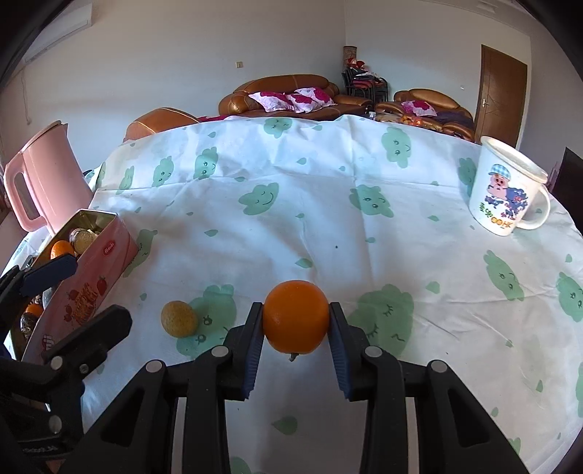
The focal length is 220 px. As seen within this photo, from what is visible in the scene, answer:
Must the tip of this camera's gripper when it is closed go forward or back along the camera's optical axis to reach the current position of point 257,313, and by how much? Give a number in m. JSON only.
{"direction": "back", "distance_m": 0.023}

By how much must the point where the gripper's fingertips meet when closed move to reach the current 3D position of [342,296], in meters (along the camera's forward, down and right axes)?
(0.020, -0.005, 0.032)

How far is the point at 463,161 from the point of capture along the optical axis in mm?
242

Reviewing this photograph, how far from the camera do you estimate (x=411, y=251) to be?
0.175m

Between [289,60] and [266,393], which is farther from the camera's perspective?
[289,60]

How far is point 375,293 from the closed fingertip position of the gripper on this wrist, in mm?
60

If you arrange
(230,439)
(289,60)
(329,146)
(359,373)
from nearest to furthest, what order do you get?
(359,373) < (230,439) < (329,146) < (289,60)

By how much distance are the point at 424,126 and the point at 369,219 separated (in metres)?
2.028

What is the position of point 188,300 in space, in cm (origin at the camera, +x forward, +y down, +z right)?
(15.6, 3.8, -8.1)

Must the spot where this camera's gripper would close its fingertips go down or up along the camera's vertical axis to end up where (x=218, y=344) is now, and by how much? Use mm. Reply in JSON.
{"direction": "down", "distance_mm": 24}

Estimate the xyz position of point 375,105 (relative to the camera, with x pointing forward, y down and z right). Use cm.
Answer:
(290.4, -236.7, 132.0)

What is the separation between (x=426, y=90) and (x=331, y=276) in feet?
13.326

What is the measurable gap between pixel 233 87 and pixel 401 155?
9.190 feet

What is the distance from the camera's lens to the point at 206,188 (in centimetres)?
27.4

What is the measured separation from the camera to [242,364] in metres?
0.073

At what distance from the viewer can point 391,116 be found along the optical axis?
1.794 m

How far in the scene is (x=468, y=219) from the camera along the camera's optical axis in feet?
0.680

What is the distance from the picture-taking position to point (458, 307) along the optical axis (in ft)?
0.437

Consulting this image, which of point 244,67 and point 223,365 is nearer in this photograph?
point 223,365

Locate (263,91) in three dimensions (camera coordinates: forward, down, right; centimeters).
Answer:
(201.4, -177.4, -34.5)

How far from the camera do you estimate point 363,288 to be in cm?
15.3

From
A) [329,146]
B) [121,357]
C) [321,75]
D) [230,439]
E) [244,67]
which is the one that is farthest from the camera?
[321,75]

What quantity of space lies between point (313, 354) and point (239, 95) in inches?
106.03

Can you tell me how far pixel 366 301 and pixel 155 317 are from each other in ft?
0.518

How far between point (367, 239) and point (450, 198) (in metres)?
0.163

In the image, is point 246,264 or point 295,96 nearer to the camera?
point 246,264

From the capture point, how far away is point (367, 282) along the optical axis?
157 mm
